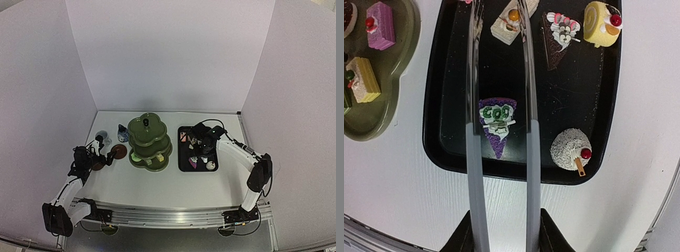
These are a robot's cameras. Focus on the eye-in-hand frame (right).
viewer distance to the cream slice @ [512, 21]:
174 mm.
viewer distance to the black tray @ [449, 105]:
229 mm.
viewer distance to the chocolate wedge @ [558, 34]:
179 mm.
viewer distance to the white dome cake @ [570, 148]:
210 mm.
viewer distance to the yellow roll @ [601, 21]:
167 mm.
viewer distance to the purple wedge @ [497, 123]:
197 mm.
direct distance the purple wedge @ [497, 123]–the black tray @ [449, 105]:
77 mm.
